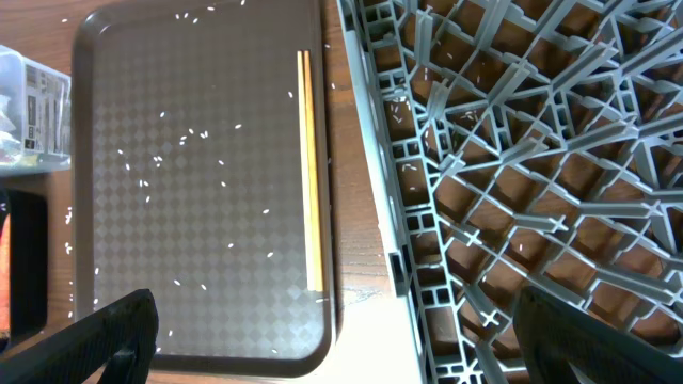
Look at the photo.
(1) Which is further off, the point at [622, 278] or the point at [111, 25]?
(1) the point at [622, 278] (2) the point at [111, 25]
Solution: (2)
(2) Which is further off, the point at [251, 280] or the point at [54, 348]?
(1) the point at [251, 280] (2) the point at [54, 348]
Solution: (1)
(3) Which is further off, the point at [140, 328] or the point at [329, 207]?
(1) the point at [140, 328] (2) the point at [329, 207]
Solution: (2)
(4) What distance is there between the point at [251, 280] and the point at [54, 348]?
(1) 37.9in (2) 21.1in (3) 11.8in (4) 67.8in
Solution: (3)
